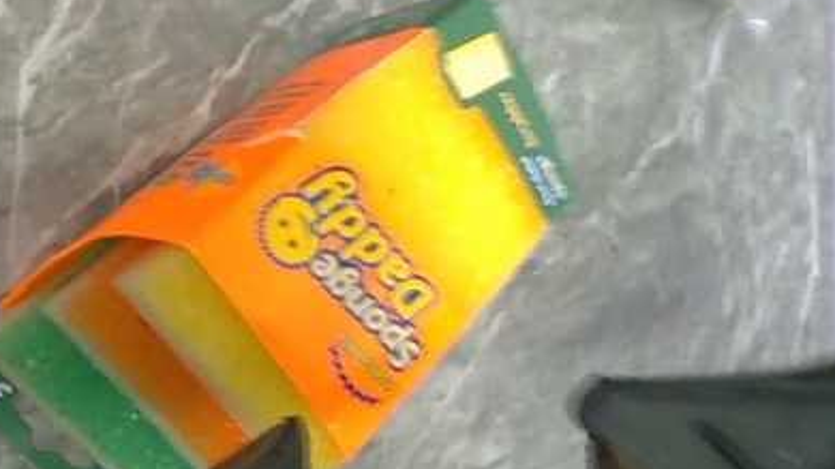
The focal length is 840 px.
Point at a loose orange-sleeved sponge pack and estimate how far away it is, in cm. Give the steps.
Location: (281, 277)
Opposite edges: (187, 152), (389, 415)
Size in the image = √((389 - 187)² + (415 - 152)²) = 332 px
Actual size ≈ 8.3 cm
Distance = focal length × actual size / size in the image = 840 × 8.3 / 332 = 21.0 cm
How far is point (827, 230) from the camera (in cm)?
57.9
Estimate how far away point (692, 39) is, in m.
0.43
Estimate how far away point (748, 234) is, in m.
0.50
